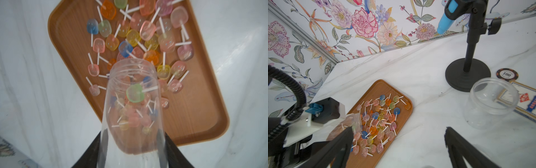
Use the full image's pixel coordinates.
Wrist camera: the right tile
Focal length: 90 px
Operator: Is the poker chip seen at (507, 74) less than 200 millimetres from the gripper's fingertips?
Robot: no
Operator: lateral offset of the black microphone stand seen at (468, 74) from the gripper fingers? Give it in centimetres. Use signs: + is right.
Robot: +19.8
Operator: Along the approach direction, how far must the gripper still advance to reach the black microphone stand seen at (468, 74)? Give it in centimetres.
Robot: 18.9
